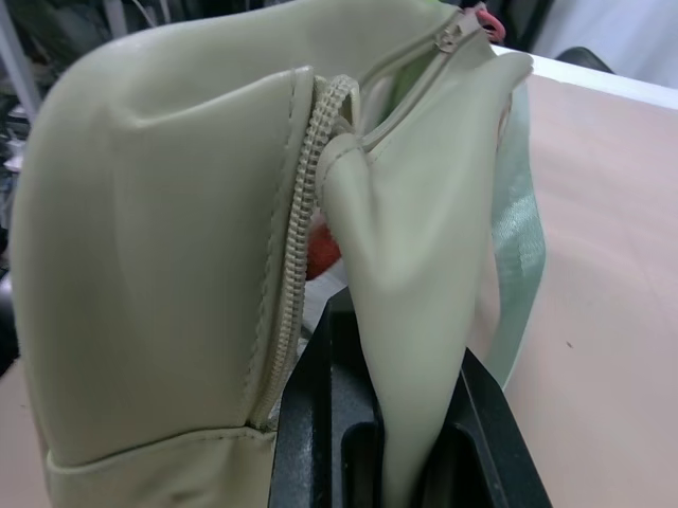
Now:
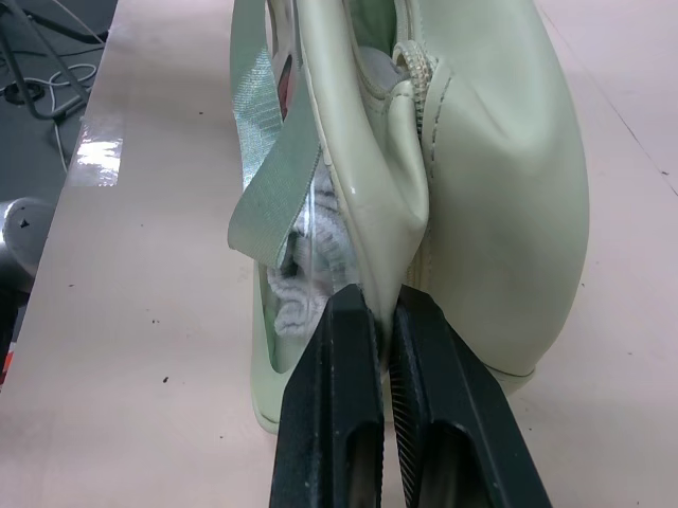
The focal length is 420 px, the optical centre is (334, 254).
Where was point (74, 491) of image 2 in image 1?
out of view
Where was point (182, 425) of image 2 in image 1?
out of view
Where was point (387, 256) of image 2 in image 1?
moved
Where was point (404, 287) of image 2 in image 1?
on the gripper
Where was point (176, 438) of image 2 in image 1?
out of view
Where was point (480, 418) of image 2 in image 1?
on the gripper
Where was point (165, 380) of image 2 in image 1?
out of view
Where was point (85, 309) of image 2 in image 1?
out of view
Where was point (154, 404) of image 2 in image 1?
out of view
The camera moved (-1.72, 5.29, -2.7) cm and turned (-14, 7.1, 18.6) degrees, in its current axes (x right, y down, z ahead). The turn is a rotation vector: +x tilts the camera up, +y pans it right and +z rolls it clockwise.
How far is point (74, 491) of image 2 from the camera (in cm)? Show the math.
In image 1: out of view, so can't triangulate
Estimated depth ≈ 15.6 cm
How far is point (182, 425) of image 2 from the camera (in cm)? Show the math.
In image 1: out of view, so can't triangulate
Estimated depth ≈ 17.1 cm
